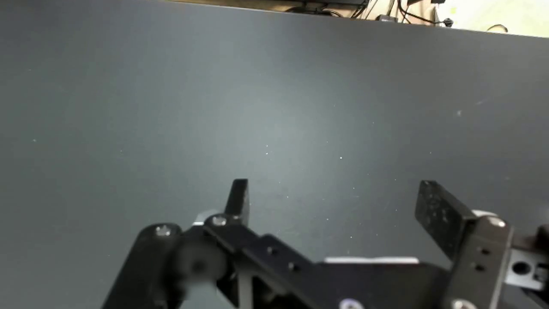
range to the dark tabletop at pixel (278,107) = 19.3in.
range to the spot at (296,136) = 19.9in.
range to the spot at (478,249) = 3.7in.
